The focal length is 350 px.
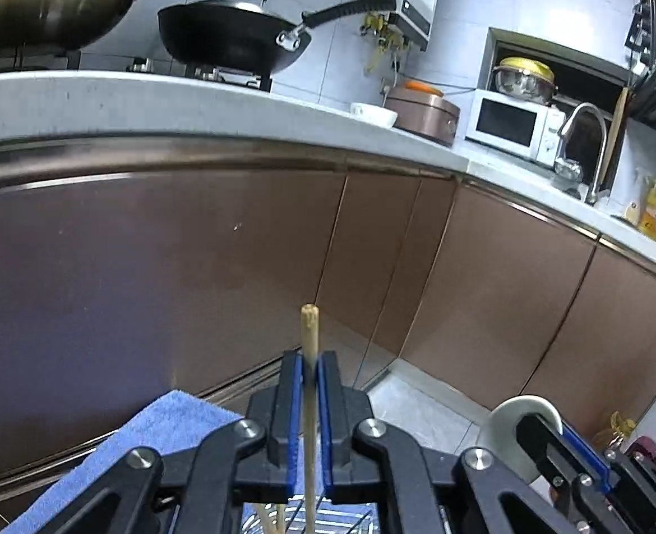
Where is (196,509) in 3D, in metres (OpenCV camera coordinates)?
(-0.024, 0.046, 0.050)

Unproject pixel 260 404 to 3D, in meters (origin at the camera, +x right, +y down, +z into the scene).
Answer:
(-0.019, 0.039, 0.091)

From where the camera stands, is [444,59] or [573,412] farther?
[444,59]

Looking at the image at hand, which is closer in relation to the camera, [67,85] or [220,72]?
[67,85]

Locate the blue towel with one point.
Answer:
(167,424)

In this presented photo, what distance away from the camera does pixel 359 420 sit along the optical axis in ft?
0.272

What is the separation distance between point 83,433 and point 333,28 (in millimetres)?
1334

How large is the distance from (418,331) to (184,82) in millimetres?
1058

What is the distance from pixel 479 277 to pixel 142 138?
963 mm

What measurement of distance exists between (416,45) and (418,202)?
3.309ft

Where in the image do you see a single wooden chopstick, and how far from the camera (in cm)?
[309,335], 11.7 cm

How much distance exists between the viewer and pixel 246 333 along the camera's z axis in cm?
45.3

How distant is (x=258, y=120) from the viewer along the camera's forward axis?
310mm

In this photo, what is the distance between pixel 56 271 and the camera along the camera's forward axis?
0.699 feet

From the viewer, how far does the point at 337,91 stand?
3.970 feet

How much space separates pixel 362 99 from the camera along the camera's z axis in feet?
4.411

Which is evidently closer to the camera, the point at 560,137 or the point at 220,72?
the point at 220,72

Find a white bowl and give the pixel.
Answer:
(511, 417)

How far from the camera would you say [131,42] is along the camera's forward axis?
0.578 m

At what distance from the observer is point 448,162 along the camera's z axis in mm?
779
